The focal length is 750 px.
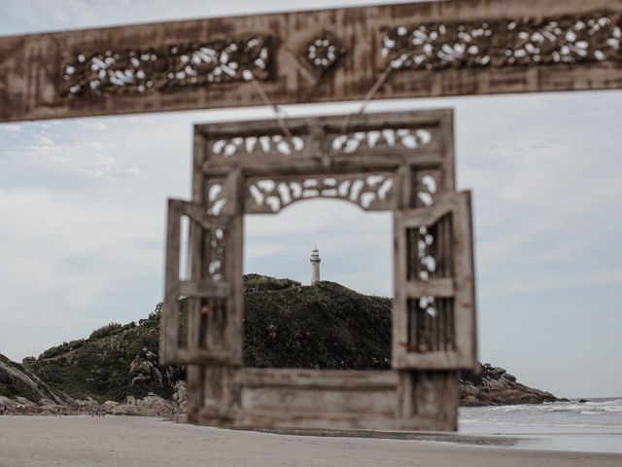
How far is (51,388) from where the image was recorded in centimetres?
2516

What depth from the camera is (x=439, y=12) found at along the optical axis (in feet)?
12.8

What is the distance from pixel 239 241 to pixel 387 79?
112cm

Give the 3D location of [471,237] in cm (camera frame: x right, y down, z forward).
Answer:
(74, 2, 346)

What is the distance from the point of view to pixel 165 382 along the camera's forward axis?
30953mm

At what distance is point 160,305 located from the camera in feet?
130

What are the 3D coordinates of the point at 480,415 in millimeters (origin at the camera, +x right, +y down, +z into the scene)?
(7797, 8377, 34562)

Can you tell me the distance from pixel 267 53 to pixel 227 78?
26cm

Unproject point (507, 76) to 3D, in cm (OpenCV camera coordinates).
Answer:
(99, -79, 380)

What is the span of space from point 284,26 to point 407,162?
1.04 m

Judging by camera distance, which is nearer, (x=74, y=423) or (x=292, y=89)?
(x=292, y=89)

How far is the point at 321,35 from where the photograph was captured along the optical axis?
3.93 m

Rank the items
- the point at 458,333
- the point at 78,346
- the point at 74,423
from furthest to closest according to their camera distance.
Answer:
the point at 78,346 > the point at 74,423 > the point at 458,333

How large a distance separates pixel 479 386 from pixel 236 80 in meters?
47.5

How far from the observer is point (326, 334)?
39531mm

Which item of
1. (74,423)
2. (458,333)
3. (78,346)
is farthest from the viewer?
(78,346)

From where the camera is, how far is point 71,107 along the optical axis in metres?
4.29

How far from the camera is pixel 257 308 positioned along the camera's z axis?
38000mm

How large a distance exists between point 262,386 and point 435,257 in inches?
41.9

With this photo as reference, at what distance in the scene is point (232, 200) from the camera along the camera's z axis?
12.4 feet

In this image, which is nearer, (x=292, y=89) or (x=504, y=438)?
(x=292, y=89)

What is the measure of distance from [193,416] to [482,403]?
149 ft
